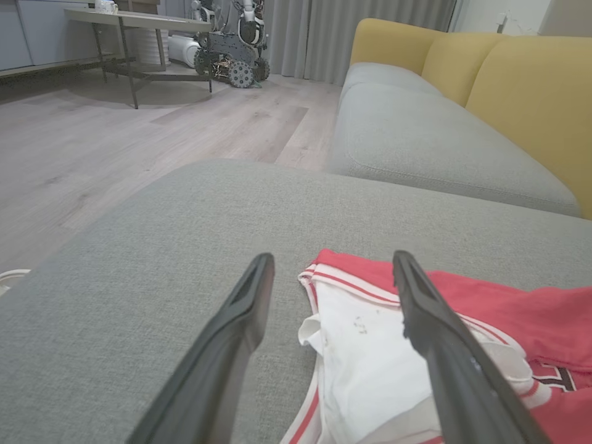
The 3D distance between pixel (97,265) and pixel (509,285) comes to 38 cm.
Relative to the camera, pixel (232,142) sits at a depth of 156 cm.
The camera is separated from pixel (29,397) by 18 cm.
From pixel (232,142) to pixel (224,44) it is 162 cm.
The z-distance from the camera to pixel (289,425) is 17 cm.
